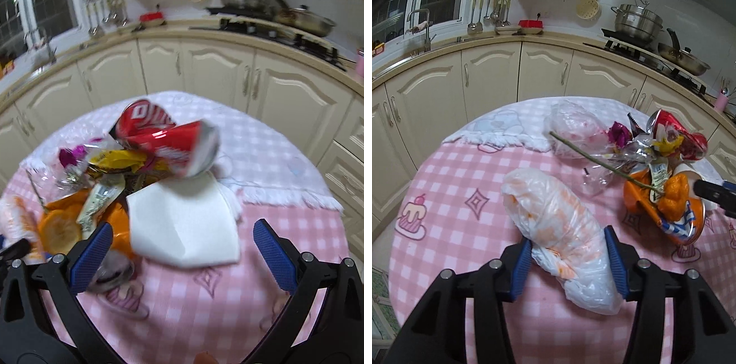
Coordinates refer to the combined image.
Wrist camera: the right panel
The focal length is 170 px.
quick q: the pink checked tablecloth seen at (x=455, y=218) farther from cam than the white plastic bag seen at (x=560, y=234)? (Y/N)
Y
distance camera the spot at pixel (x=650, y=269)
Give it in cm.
About 6 cm from the camera.
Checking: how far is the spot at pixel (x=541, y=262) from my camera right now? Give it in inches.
The spot at pixel (x=541, y=262) sits about 4 in away.
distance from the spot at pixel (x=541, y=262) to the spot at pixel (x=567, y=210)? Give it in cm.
It's about 4 cm.
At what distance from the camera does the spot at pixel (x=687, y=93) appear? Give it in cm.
50 cm or so.
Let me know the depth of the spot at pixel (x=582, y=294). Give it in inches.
3 in or so.
